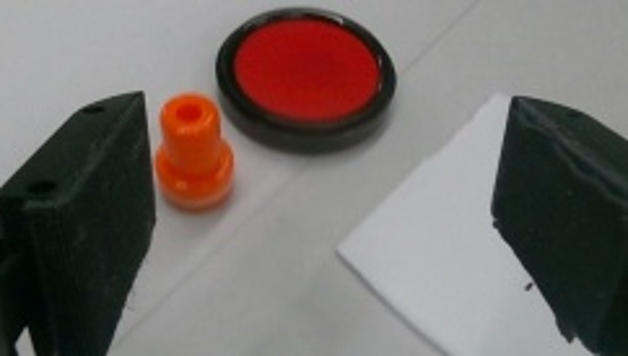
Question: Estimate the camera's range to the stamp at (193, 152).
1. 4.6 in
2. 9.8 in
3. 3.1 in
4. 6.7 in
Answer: 4

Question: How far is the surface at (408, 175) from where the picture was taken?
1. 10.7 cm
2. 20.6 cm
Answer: 2

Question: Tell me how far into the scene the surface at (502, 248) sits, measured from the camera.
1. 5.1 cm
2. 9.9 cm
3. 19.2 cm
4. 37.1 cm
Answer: 3

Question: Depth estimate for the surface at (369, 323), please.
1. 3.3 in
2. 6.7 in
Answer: 2

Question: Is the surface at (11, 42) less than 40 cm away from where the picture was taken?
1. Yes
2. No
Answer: 1

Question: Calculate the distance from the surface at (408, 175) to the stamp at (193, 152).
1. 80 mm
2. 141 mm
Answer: 1

